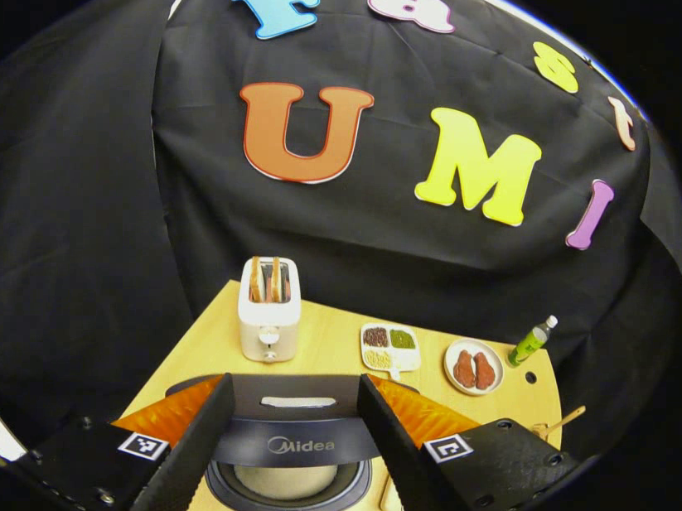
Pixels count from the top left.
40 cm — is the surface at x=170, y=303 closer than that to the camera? No
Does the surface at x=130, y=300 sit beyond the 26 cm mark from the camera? Yes
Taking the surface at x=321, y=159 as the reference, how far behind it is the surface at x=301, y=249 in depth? Approximately 9.7 cm
